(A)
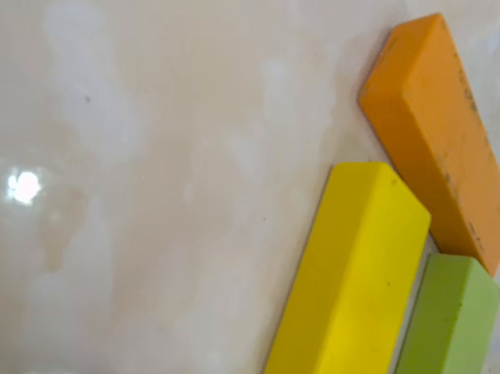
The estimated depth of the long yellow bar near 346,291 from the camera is 10.2 centimeters.
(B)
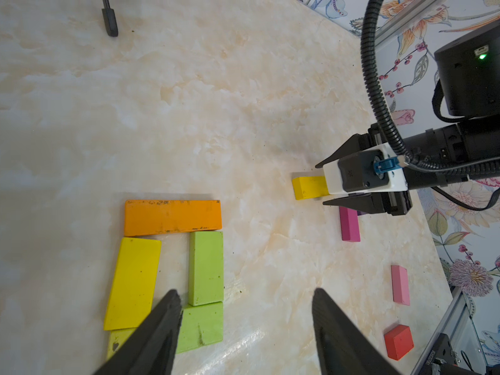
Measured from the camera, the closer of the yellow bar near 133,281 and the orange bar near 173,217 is the yellow bar.
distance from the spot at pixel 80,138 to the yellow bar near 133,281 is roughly 12.1 centimeters
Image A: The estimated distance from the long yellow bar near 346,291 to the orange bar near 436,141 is 5.2 centimeters.
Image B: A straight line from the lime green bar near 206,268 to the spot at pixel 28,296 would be 12.2 centimeters long.
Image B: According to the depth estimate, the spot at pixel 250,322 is 22.4 centimeters from the camera.
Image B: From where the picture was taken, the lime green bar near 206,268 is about 19.6 centimeters away.
